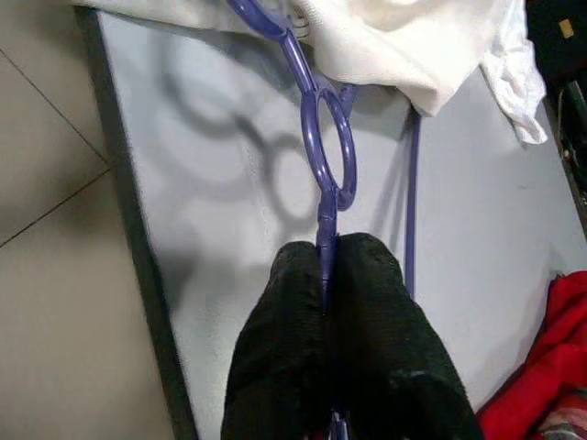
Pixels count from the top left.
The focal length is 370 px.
<question>From pixel (188, 172), how far is pixel (239, 195)?
(1) 2.1 centimeters
(2) 4.3 centimeters</question>
<answer>(1) 2.1 centimeters</answer>
<question>Which is farther away in this picture, pixel (212, 318) or pixel (312, 345)?
(1) pixel (312, 345)
(2) pixel (212, 318)</question>
<answer>(2) pixel (212, 318)</answer>
<question>Pixel (141, 108) is how far from the camera?
(1) 54.0 centimeters
(2) 11.5 centimeters
(3) 24.9 centimeters
(4) 117.0 centimeters</question>
<answer>(2) 11.5 centimeters</answer>
<question>Tell me the distance between the camera and pixel (396, 273).
(1) 1.7 centimeters
(2) 7.8 centimeters
(3) 16.5 centimeters
(4) 3.7 centimeters</question>
<answer>(2) 7.8 centimeters</answer>
<question>Quick one: depth of pixel (188, 172)?
(1) 12.2 centimeters
(2) 6.0 centimeters
(3) 4.2 centimeters
(4) 8.5 centimeters</question>
<answer>(1) 12.2 centimeters</answer>
<question>Looking at this photo, what's the depth of pixel (239, 195)?
(1) 13.4 centimeters
(2) 20.1 centimeters
(3) 8.9 centimeters
(4) 6.0 centimeters</question>
<answer>(1) 13.4 centimeters</answer>
<question>camera to pixel (315, 130) distance pls
(1) 5.7 centimeters
(2) 2.7 centimeters
(3) 11.7 centimeters</question>
<answer>(3) 11.7 centimeters</answer>
